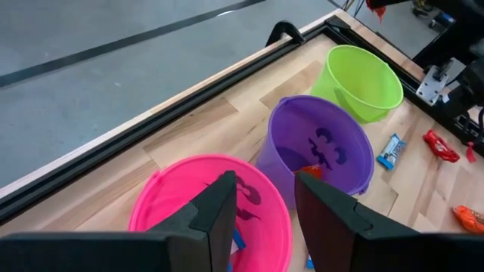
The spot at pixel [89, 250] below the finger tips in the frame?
Yes.
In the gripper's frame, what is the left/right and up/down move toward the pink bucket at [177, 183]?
8.3 cm left, 8.1 cm down.
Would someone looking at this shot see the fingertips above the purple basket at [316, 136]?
No.
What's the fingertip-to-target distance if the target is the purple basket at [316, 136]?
30.1 cm.
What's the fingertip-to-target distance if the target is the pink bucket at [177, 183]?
17.8 cm.
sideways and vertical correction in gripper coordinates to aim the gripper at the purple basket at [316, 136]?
10.4 cm right, 7.5 cm down.
